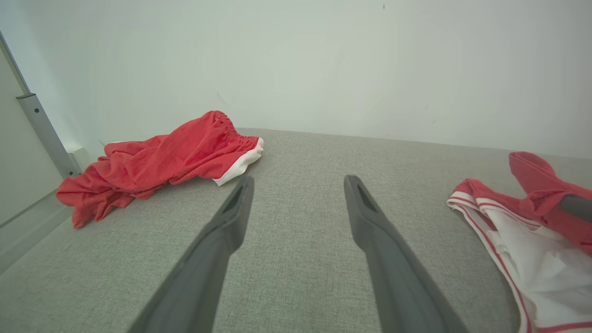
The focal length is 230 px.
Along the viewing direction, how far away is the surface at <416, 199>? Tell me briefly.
Approximately 27.5 centimeters.
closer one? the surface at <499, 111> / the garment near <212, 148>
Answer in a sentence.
The garment near <212, 148> is closer to the camera.
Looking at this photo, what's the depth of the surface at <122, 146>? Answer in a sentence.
It's about 29.5 centimeters away.
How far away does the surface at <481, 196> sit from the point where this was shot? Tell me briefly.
Estimated at 23.8 centimeters.
